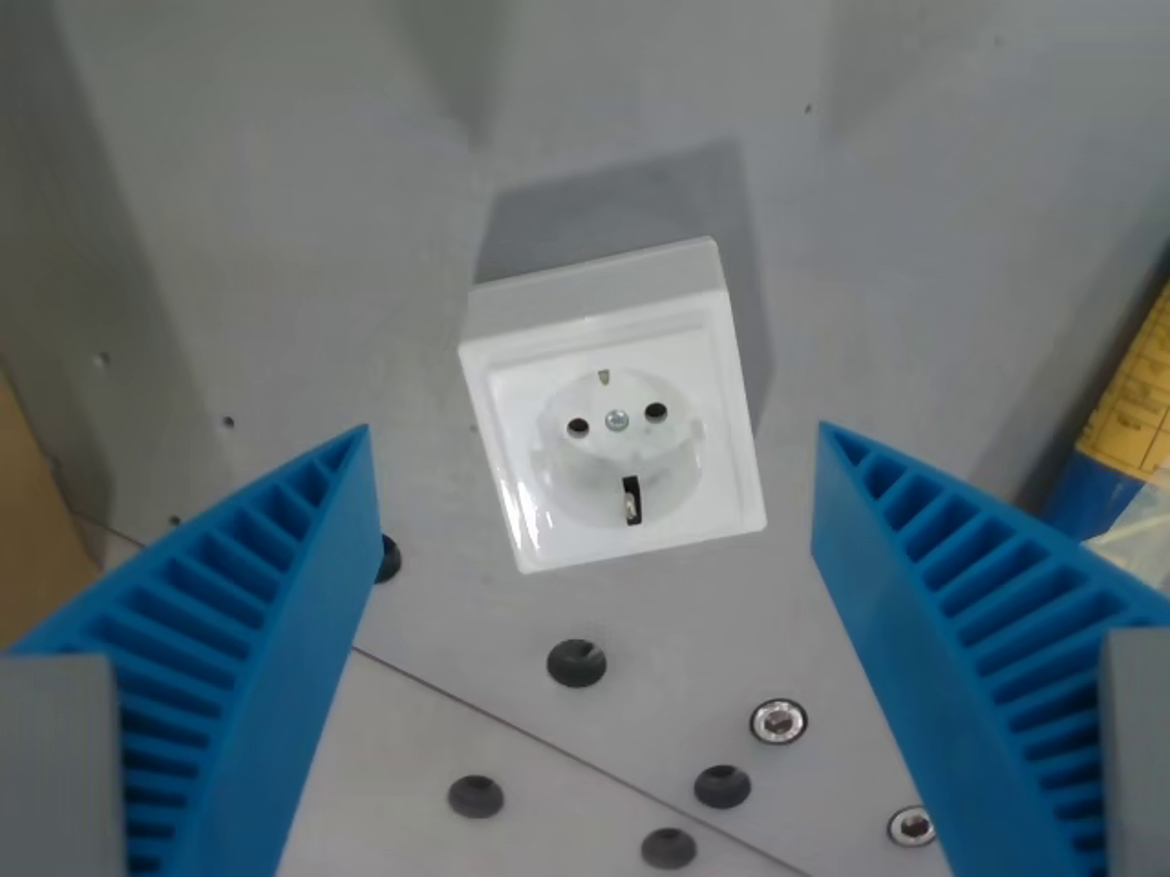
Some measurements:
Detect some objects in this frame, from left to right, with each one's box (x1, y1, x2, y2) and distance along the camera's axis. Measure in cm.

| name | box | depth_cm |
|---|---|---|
| brown cardboard piece | [0, 371, 97, 649] | 29.6 |
| white power socket | [459, 238, 766, 572] | 25.9 |
| silver hex socket screw | [751, 698, 808, 745] | 34.2 |
| silver hex socket screw | [888, 806, 936, 848] | 35.7 |
| blue and yellow object | [1040, 287, 1170, 541] | 27.7 |

